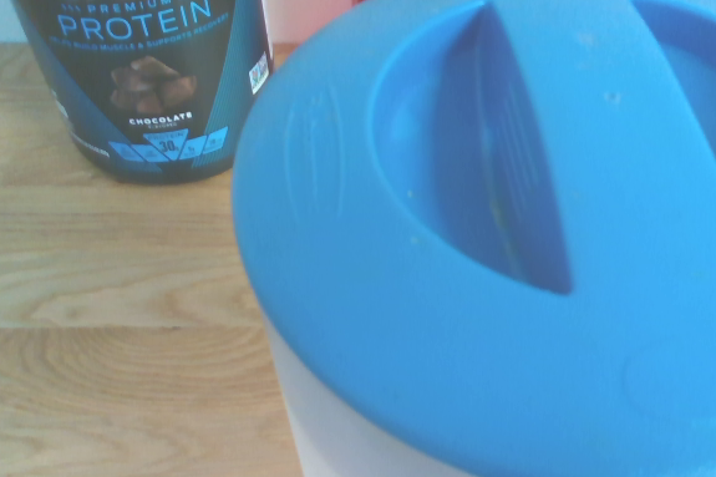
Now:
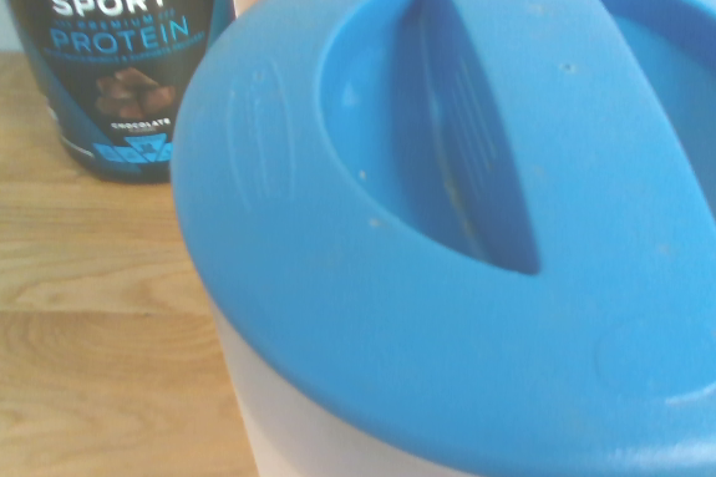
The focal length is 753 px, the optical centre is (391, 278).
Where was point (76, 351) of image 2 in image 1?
[99, 370]
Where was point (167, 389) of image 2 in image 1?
[200, 408]
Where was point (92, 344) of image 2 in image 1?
[116, 361]
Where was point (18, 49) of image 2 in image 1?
[21, 38]
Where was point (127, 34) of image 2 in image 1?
[143, 17]
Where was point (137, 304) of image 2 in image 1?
[163, 315]
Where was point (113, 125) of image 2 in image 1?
[131, 121]
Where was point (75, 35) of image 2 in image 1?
[85, 21]
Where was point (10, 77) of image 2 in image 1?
[16, 74]
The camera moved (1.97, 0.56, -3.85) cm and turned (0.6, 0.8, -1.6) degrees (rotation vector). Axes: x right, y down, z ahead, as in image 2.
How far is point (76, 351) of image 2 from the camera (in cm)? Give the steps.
Match in image 1: (99, 370)
Lens distortion: small
With the camera's turn undone = (99, 370) rotated by (-0.6, -0.8, 1.6) degrees = (84, 370)
Disparity in y = 370 - 351 = 19 px
Pixels from centre = 370 - 278 = 92 px
Depth = (focal length × move down - pixels from centre × move ahead) / disparity = (753 × 0.56 - 92 × (-3.85)) / 19 = (421.68 - (-354.2)) / 19 = 775.88 / 19 = 40.8 cm
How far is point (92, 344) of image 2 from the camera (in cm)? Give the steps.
Match in image 1: (116, 361)
Lens distortion: small
With the camera's turn undone = (116, 361) rotated by (-0.6, -0.8, 1.6) degrees = (101, 362)
Disparity in y = 362 - 344 = 18 px
Pixels from centre = 362 - 278 = 84 px
Depth = (focal length × move down - pixels from centre × move ahead) / disparity = (753 × 0.56 - 84 × (-3.85)) / 18 = (421.68 - (-323.4)) / 18 = 745.08 / 18 = 41.4 cm
